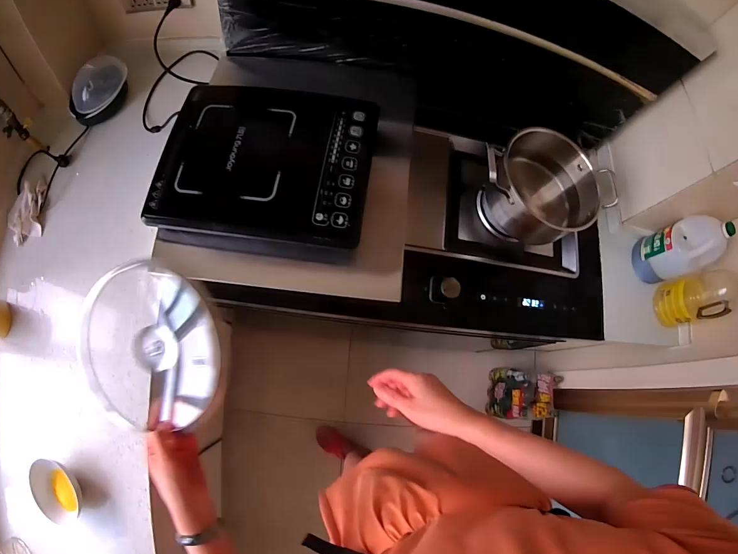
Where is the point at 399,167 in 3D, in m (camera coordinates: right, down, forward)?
(0.051, -0.191, 0.656)

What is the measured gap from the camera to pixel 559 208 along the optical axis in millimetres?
713

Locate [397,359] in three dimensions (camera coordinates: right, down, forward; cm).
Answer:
(10.7, 32.0, 147.9)

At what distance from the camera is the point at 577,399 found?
131.6cm

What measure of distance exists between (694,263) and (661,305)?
14.2 centimetres

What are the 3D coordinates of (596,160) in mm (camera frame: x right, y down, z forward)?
(578, -309, 841)

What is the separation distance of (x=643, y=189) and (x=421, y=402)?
2.282 feet

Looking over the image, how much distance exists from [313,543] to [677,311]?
2.886ft

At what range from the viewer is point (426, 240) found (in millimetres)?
719

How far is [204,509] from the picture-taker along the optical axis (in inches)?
14.18

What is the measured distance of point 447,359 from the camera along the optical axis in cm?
146.3

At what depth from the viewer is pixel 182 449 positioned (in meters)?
0.390

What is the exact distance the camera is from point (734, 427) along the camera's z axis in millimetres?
563

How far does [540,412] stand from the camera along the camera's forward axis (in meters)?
1.199

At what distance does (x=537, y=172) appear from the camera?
27.16 inches
